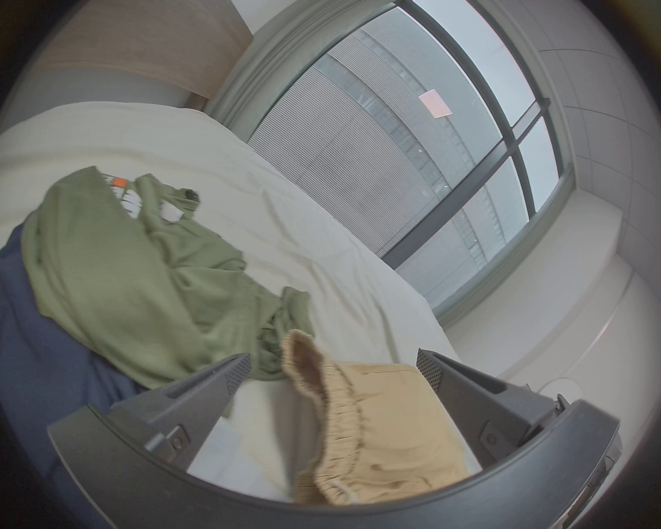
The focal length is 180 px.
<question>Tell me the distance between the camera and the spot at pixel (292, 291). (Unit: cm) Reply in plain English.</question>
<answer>25.0 cm.</answer>
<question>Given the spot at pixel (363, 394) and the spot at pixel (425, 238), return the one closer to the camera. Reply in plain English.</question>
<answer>That's the spot at pixel (363, 394).</answer>
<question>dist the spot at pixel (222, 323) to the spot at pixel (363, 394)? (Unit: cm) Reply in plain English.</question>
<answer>Roughly 13.4 cm in a straight line.</answer>
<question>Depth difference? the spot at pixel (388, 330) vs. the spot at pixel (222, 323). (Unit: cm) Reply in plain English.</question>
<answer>It's 28.4 cm deeper.</answer>
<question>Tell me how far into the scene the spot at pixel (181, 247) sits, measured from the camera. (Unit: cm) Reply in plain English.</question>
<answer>11.0 cm from the camera.</answer>
